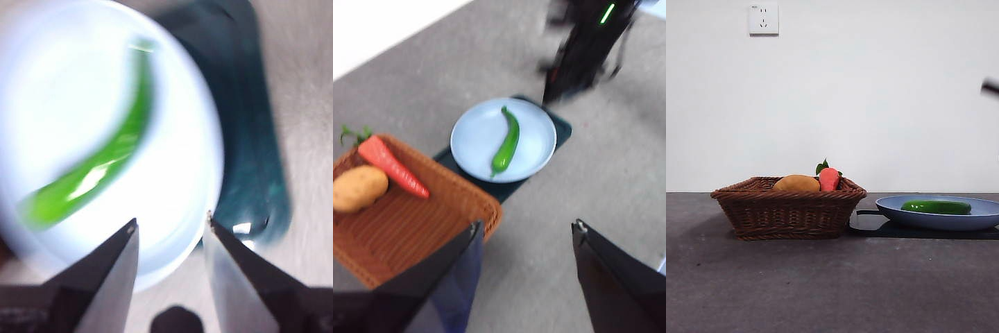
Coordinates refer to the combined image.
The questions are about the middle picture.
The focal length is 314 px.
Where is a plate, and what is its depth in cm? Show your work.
Location: (538, 135)
Opposite edges: (449, 144), (556, 137)
Apparent size = √((556 - 449)² + (144 - 137)²) = 107 px
Real size ≈ 20.3 cm
Depth = focal length · real size / apparent size = 314 · 20.3 / 107 = 59.6 cm
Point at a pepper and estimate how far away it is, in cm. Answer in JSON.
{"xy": [506, 142], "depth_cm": 58.9}
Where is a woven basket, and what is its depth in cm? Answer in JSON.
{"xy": [406, 236], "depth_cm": 50.3}
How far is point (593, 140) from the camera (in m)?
0.624
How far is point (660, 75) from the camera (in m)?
0.731
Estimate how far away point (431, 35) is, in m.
0.824
